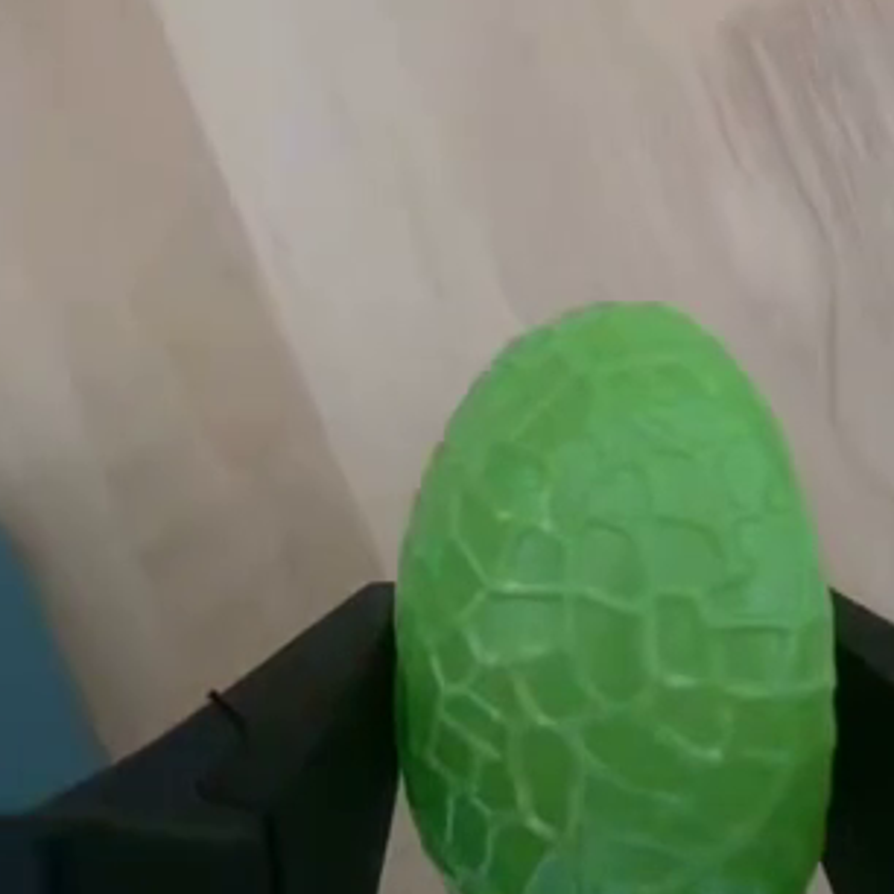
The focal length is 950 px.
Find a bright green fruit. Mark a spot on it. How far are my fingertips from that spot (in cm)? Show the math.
Where the fingertips would meet: pixel (587, 619), depth ≈ 10.9 cm
Bright green fruit: pixel (617, 647), depth ≈ 7.3 cm
Forward = object depth - fingertip depth = 7.3 - 10.9 = -3.6 cm
Right of the fingertips ≈ -0.1 cm
Down from the fingertips ≈ -0.4 cm
Straight-line distance = √(forward² + right² + down²) = √((-3.6)² + (-0.1)² + (-0.4)²) = 3.6 cm
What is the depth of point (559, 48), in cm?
20.0
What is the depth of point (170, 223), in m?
0.20
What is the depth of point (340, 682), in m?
0.08
